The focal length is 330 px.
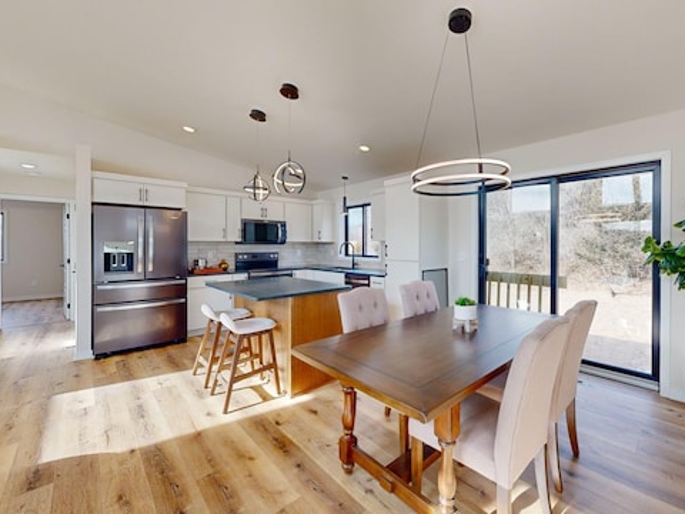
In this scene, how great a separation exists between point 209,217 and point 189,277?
39.2 inches

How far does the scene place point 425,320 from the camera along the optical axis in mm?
2389

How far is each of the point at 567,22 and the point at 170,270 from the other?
4713mm

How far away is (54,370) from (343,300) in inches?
136

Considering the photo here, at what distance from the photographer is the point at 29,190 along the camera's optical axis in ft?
17.4

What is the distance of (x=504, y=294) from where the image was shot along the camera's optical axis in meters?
3.84

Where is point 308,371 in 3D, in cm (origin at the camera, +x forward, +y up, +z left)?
(305, -105, 28)

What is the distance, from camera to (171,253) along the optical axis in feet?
14.8

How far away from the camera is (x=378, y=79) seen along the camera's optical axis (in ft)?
9.01

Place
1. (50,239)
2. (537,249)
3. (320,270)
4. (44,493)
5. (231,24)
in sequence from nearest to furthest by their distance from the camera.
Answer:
(44,493) → (231,24) → (537,249) → (320,270) → (50,239)

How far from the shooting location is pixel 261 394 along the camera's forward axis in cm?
302

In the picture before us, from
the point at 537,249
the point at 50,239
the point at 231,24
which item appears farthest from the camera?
the point at 50,239

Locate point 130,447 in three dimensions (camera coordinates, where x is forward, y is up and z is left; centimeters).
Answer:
(231, -125, 137)

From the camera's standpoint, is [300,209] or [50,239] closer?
[300,209]

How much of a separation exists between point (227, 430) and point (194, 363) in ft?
4.91

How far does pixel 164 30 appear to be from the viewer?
2.68 metres

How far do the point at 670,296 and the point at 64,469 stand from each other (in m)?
4.59

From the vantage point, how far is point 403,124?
345 centimetres

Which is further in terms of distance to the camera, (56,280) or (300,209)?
(56,280)

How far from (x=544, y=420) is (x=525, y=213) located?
282 centimetres

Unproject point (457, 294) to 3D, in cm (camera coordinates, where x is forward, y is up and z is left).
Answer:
(428, -51, -156)

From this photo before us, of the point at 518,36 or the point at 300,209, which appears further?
the point at 300,209

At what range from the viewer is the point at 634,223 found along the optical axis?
9.41 ft
